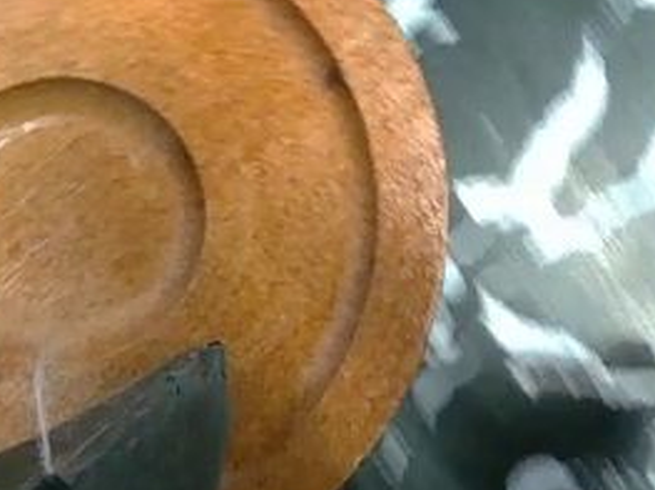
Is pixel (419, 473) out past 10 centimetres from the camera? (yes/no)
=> yes
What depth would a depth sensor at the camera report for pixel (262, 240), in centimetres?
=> 15.7
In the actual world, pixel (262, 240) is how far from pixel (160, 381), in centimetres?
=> 3.0
